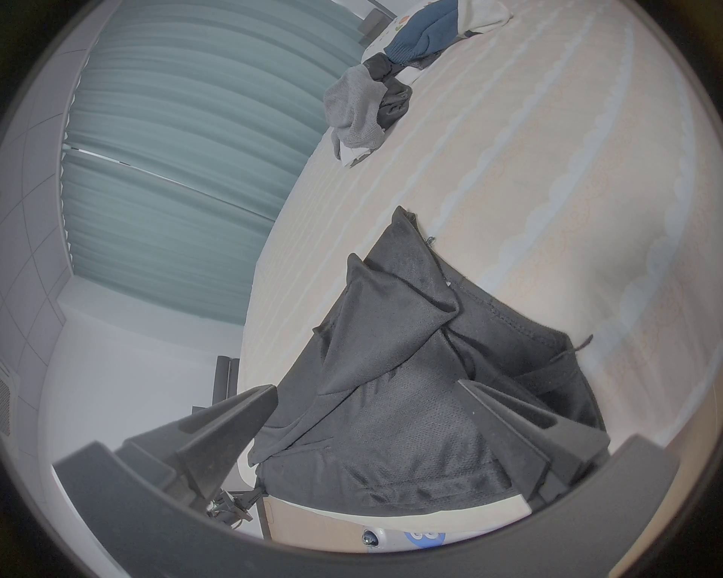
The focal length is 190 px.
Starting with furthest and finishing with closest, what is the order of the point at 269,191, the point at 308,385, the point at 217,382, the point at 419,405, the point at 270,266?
1. the point at 217,382
2. the point at 269,191
3. the point at 270,266
4. the point at 308,385
5. the point at 419,405

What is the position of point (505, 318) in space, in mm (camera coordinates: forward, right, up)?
(101, 87, -17)

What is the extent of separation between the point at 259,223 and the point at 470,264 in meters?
1.76

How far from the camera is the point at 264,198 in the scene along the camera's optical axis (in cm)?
138.1

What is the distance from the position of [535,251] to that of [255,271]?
5.133 feet

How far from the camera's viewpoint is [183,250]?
1.41 meters

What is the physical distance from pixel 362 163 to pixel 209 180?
1.51 meters

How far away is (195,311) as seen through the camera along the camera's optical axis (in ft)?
6.42

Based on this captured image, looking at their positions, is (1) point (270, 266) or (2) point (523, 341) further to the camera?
(1) point (270, 266)

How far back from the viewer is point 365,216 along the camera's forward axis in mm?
272

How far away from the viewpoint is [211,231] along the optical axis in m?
1.41

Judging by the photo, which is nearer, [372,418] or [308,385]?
[372,418]

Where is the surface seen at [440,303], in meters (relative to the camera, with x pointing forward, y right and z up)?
(0.137, 0.058, -0.010)

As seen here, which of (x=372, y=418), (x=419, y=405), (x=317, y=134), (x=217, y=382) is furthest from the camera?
(x=217, y=382)

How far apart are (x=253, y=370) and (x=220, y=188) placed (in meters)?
1.42

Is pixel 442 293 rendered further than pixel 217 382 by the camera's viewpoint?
No

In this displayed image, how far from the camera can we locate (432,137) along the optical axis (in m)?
0.20

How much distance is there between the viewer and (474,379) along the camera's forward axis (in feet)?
0.32

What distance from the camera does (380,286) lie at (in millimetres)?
184

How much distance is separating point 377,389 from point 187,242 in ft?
6.82

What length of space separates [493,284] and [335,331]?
0.16 metres

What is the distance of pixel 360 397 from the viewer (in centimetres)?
17.0

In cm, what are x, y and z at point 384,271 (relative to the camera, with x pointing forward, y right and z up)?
(19.6, 2.4, 1.9)
